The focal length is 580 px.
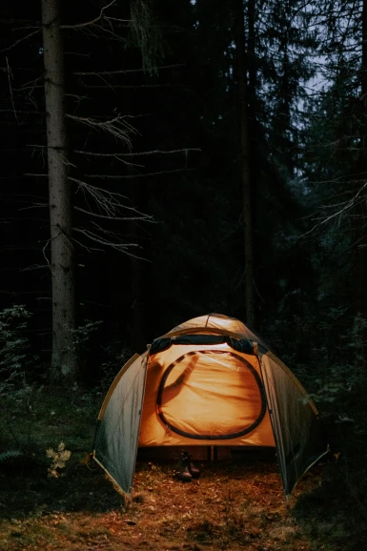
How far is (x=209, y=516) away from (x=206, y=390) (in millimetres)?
2256

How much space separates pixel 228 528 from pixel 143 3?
7511 millimetres

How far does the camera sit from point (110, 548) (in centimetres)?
478

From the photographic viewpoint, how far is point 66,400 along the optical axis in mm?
8897

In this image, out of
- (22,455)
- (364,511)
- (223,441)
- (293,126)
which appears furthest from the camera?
(293,126)

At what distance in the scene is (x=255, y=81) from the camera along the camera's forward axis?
13822 mm

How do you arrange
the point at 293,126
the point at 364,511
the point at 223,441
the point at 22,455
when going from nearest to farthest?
the point at 364,511 < the point at 22,455 < the point at 223,441 < the point at 293,126

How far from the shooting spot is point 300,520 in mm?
5311

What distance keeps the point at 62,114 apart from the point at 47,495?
621 cm

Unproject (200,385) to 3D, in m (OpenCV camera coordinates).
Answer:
(0.23, 1.50, 7.81)

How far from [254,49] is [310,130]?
249 centimetres

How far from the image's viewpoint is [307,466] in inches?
243

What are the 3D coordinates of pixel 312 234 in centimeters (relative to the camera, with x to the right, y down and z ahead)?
(263, -84, 1167)

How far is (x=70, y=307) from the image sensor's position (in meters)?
9.78

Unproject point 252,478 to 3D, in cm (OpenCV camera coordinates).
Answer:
(82, 242, 681)

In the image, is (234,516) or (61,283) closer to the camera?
(234,516)

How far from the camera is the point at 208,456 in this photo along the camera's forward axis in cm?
748

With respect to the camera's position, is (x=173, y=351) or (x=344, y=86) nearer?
(x=173, y=351)

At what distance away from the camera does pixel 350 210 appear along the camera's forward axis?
1079 centimetres

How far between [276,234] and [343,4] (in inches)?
445

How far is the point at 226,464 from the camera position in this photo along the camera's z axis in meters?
7.31

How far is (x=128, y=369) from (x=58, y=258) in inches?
131

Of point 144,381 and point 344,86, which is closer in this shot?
point 144,381
